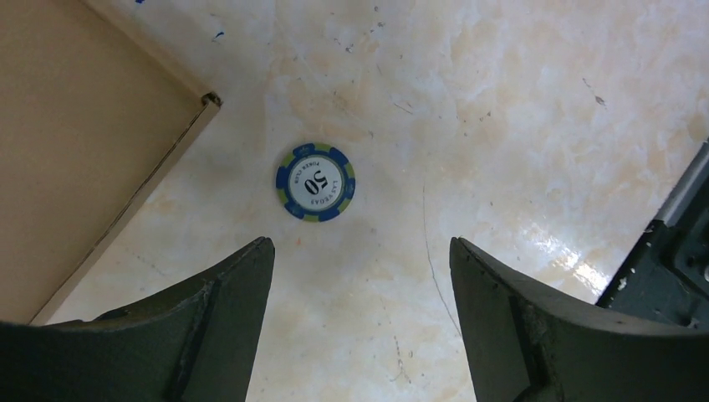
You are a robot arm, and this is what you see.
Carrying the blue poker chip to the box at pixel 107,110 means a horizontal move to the left in the frame.
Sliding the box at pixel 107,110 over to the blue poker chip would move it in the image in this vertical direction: down.
